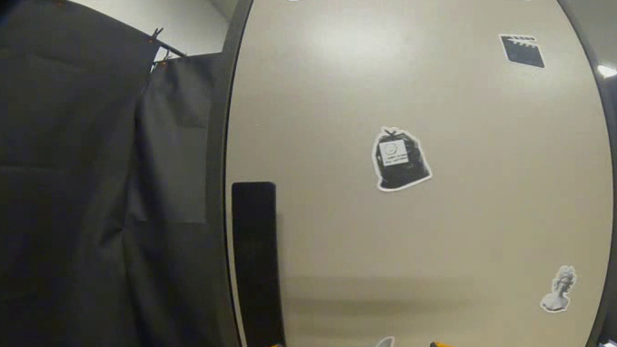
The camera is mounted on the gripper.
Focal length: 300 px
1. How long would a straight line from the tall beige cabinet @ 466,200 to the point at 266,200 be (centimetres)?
14.5
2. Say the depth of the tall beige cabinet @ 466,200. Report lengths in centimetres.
19.8
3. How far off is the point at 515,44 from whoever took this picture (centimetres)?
20.6
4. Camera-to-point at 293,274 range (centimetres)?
21.1
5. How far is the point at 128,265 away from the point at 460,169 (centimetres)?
115.4
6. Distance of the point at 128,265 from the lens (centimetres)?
93.6
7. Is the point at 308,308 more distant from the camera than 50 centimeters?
Nope.
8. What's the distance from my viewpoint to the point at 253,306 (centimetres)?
19.7
